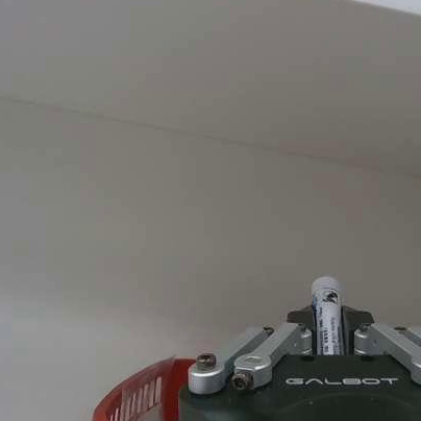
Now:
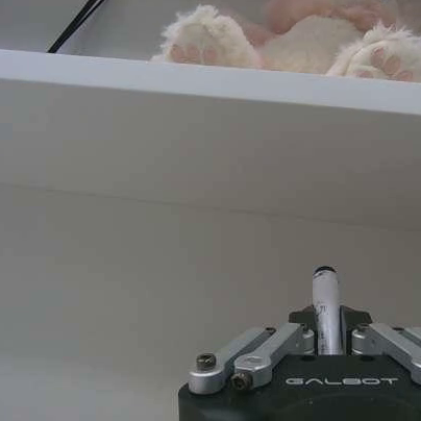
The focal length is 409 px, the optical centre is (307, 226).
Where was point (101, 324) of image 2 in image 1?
[57, 247]
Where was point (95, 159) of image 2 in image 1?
[58, 53]
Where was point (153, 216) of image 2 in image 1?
[120, 134]
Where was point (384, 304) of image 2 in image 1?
[362, 247]
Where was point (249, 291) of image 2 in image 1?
[224, 223]
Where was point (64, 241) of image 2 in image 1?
[13, 152]
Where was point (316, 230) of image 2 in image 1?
[299, 165]
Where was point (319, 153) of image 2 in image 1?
[327, 67]
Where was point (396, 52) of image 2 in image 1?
out of view
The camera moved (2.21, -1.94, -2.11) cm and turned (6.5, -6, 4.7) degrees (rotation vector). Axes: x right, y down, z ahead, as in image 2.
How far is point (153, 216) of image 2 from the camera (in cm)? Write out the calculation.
In image 1: (120, 134)
Lens distortion: small
With the camera's turn undone = (120, 134) rotated by (-6.5, 6, -4.7) degrees = (168, 197)
Shift in y = 197 − 216 = -19 px
Pixels from centre = 197 − 226 = -29 px
Depth = (focal length × move down − pixels from centre × move ahead) / shift = (409 × (-1.94) − (-29) × (-2.11)) / (-19) = (-793.46 − 61.19) / (-19) = -854.65 / (-19) = 45.0 cm
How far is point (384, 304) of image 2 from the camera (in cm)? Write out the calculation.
In image 1: (362, 247)
Lens distortion: small
With the camera's turn undone = (362, 247) rotated by (-6.5, 6, -4.7) degrees = (411, 288)
Shift in x = 411 − 384 = 27 px
Pixels from centre = 411 − 307 = 104 px
Depth = (focal length × move right − pixels from centre × move ahead) / shift = (409 × 2.21 − 104 × (-2.11)) / 27 = (903.89 − (-219.44)) / 27 = 1123.33 / 27 = 41.6 cm
